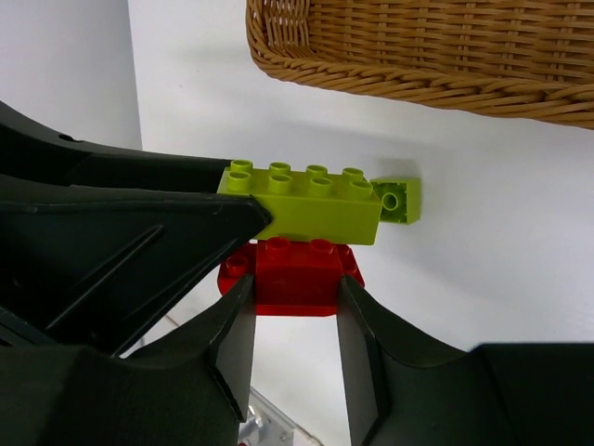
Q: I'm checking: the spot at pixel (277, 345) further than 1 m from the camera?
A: No.
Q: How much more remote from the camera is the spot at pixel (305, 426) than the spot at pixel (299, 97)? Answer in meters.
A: The gap is 0.114 m.
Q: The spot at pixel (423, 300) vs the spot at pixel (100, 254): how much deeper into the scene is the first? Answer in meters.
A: 0.166 m more distance.
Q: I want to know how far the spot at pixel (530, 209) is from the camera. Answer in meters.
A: About 0.224 m.
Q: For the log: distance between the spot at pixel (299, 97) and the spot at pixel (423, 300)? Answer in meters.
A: Roughly 0.204 m in a straight line.
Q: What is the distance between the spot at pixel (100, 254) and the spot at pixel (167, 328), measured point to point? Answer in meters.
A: 0.564 m
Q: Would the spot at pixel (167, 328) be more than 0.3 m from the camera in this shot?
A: Yes.
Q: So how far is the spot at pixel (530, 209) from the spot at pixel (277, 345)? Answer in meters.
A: Around 0.313 m, point to point.
